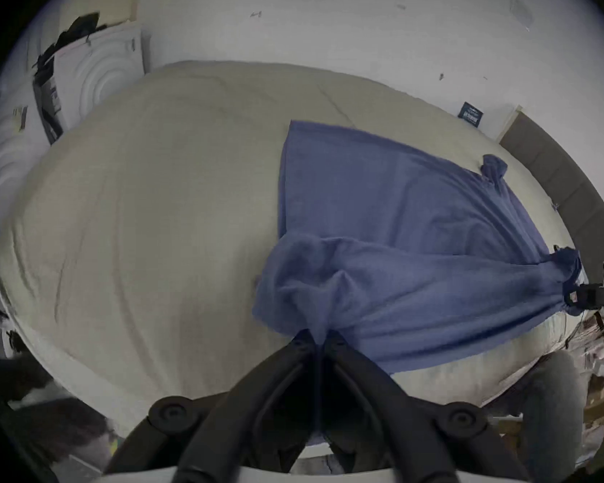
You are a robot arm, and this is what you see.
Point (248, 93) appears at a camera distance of fourteen inches.
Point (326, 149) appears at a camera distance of ten inches.
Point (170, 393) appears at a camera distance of four inches.
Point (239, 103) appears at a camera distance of thirteen inches.
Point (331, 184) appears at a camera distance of nine inches.
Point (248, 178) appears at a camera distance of eight inches.
